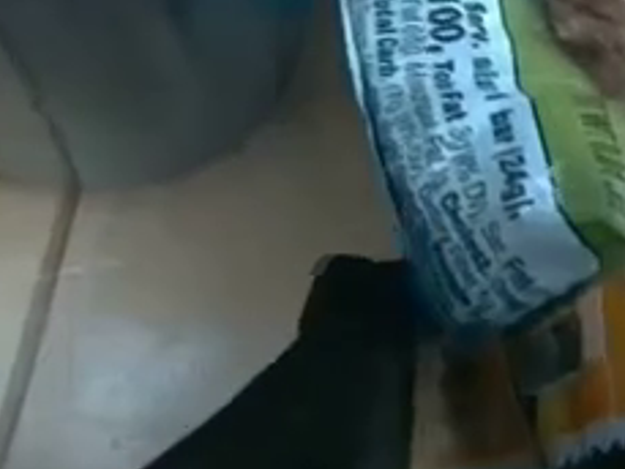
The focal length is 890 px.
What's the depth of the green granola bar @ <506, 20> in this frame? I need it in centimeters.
8.6 centimeters
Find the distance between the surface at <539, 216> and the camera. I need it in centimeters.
8.0 centimeters
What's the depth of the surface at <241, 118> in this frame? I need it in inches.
4.3 inches
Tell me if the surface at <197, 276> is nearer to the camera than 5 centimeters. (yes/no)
No
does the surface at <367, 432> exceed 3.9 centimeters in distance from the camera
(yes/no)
Yes
